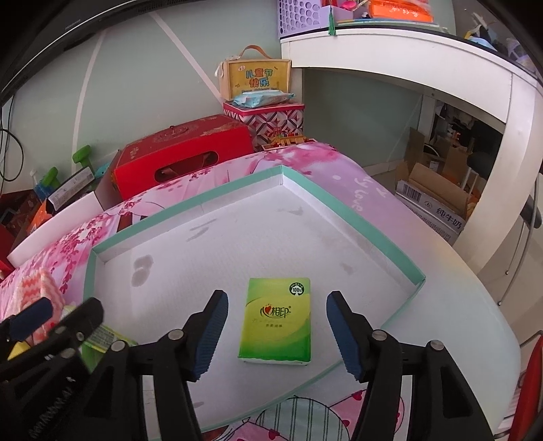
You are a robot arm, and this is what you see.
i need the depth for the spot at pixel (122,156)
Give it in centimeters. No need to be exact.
39 cm
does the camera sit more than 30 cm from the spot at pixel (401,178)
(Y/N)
Y
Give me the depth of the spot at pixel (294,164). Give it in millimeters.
341 mm
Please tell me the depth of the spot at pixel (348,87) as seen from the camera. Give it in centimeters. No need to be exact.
73 cm
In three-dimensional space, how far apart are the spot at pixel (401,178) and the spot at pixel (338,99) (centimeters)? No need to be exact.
56 cm
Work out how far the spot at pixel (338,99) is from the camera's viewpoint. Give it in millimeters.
758 mm
